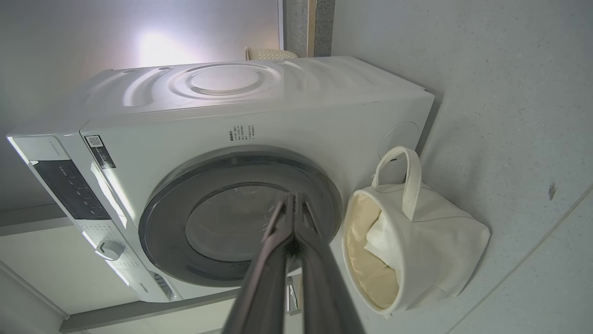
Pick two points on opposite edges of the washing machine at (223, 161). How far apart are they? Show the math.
True size: about 63.5 cm
Opposite edges: (217, 63), (232, 288)
Size in pixels = sqrt((232 - 217)^2 + (288 - 63)^2) = 225 px
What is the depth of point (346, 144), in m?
0.50
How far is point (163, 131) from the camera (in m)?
0.40
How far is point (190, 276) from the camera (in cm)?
58.2
